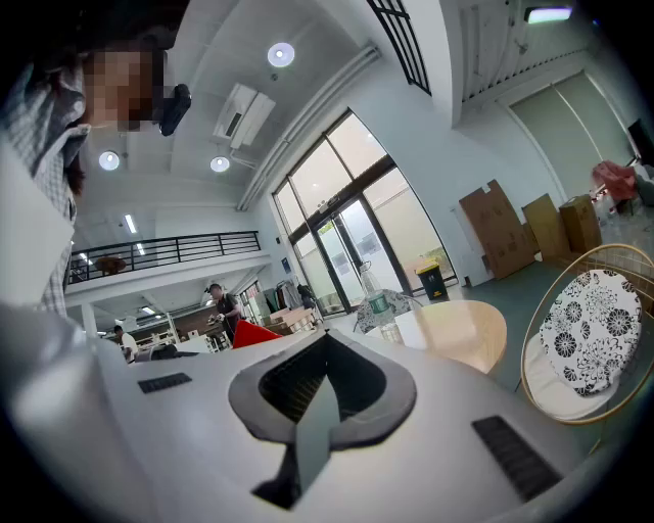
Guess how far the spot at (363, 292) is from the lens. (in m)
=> The estimated depth of the spot at (363, 292) from the camera is 3.431 m.
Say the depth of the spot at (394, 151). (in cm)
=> The range from the camera to the spot at (394, 151) is 222.0 cm.
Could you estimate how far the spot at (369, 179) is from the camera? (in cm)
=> In this image, the depth of the spot at (369, 179) is roughly 286.6 cm.
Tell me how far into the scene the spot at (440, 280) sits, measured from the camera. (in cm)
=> The camera sees the spot at (440, 280) at a depth of 204.3 cm.
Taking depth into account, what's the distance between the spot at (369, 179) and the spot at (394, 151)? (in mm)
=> The straight-line distance between the spot at (369, 179) and the spot at (394, 151) is 753 mm.
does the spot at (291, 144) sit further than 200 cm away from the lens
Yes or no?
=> Yes
